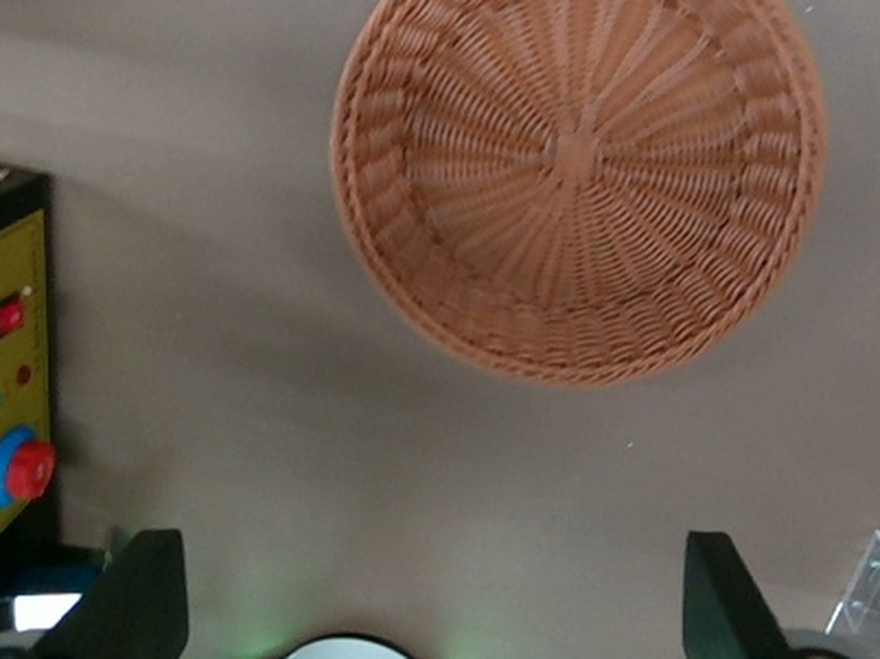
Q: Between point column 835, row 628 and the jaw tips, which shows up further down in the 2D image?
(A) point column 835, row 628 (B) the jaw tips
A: A
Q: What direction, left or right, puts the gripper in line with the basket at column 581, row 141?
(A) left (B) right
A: B
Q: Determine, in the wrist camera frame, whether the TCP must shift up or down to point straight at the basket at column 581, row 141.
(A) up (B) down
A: A
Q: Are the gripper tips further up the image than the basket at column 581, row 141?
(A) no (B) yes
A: A
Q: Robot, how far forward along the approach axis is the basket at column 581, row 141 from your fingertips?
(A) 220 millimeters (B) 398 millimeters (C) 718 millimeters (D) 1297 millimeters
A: B
